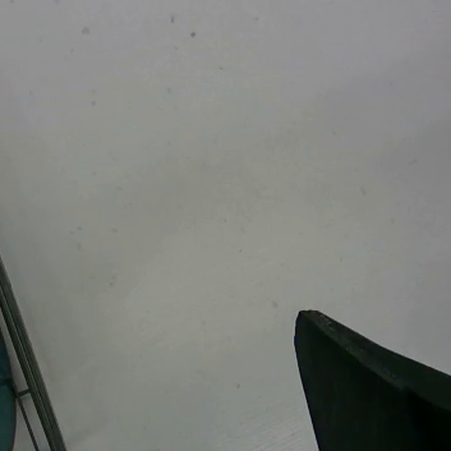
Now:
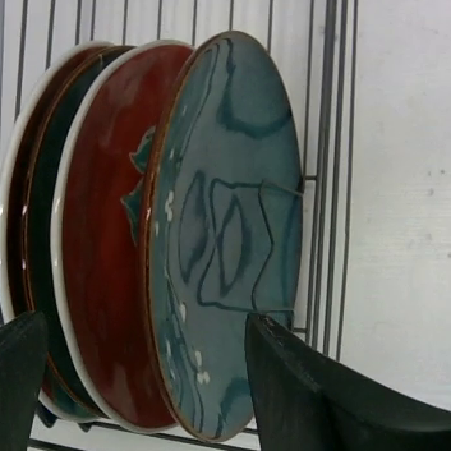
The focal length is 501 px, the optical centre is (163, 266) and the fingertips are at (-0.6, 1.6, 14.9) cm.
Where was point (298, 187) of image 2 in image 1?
out of view
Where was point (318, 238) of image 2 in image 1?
[10, 316]
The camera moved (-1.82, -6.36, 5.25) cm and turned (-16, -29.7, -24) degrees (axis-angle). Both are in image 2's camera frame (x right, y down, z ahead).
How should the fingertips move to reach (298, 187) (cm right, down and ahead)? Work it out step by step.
Same point in image 1: out of view, so can't triangulate
Estimated depth ≈ 35.1 cm
Right of the camera = (x - centre x) · depth / focal length = (298 - 163) · 35.1 / 501 = 9.5 cm
Down from the camera = (y - centre y) · depth / focal length = (187 - 266) · 35.1 / 501 = -5.5 cm
Offset = (right, down, depth) - fingertips = (9.5, -5.5, 35.1) - (-0.6, 1.6, 14.9) = (10.1, -7.1, 20.2) cm
Would closing now pinch that exact spot? no
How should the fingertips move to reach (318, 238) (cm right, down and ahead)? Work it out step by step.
Same point in image 1: (10, 316)
Lens distortion: small
Without the rotation = (10, 316) rotated by (16, 29.7, 24) degrees = (293, 164)
Disparity in y = 164 - 238 = -74 px
Pixels from centre = 164 - 266 = -102 px
Depth = (focal length · move down - pixels from centre · move ahead) / disparity = (501 · (-6.36) - (-102) · 5.25) / (-74) = (-3186.36 - (-535.5)) / (-74) = -2650.86 / (-74) = 35.8 cm
Right of the camera = (x - centre x) · depth / focal length = (318 - 163) · 35.8 / 501 = 11.1 cm
Down from the camera = (y - centre y) · depth / focal length = (238 - 266) · 35.8 / 501 = -2.0 cm
Offset = (right, down, depth) - fingertips = (11.1, -2.0, 35.8) - (-0.6, 1.6, 14.9) = (11.7, -3.6, 20.9) cm
Would closing now pinch that exact spot? no
